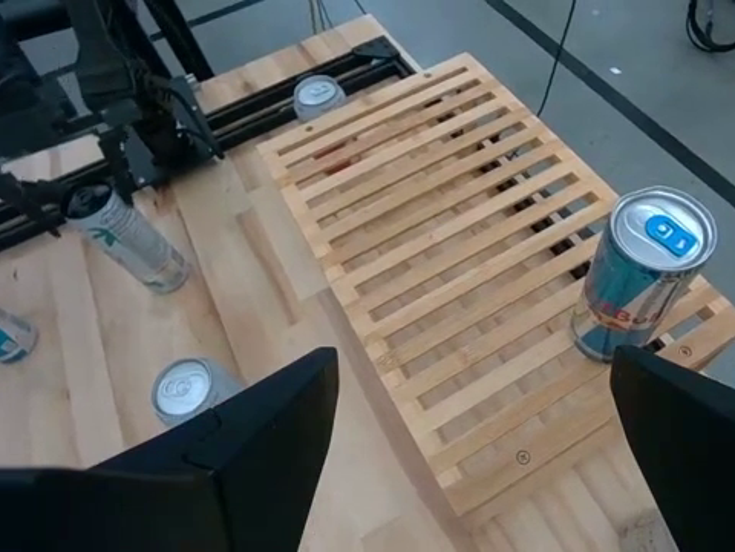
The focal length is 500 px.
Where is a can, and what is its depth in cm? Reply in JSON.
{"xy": [112, 224], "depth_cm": 51.5}
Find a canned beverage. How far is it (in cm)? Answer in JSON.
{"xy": [657, 244], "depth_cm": 24.8}
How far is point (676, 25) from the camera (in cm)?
217.8
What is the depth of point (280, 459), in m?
0.075
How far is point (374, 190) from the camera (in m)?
0.462
